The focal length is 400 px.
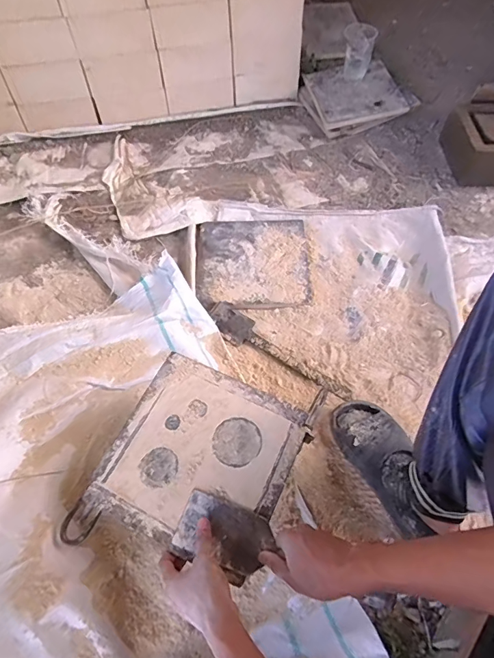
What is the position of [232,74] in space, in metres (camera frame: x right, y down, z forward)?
(-0.041, -0.705, 1.122)

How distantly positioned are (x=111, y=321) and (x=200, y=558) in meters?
0.476

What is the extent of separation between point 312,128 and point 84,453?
3.373ft

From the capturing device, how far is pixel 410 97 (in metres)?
1.136

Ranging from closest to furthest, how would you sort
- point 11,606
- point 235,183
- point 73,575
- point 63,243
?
1. point 11,606
2. point 73,575
3. point 63,243
4. point 235,183

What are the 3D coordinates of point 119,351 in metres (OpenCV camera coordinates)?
(-0.246, 0.043, 0.779)

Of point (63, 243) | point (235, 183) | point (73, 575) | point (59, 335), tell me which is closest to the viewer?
point (73, 575)

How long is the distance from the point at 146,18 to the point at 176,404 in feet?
3.090

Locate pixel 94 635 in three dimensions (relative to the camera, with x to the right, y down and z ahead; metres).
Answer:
(-0.200, 0.403, 0.532)

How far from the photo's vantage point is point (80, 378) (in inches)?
28.97

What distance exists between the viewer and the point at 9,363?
76.1 centimetres

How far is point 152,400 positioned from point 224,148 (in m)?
0.824

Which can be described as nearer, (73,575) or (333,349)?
(73,575)

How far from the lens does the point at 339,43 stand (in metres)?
1.299

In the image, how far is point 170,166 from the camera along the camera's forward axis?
1.106 meters

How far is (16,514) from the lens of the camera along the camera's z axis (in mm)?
587

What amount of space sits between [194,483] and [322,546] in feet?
0.635

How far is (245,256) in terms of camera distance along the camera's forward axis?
914 mm

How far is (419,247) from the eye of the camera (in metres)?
0.916

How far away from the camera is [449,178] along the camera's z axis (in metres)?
1.055

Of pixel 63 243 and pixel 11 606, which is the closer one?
pixel 11 606

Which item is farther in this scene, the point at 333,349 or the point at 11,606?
the point at 333,349

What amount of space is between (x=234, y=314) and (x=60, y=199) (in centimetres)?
56.8
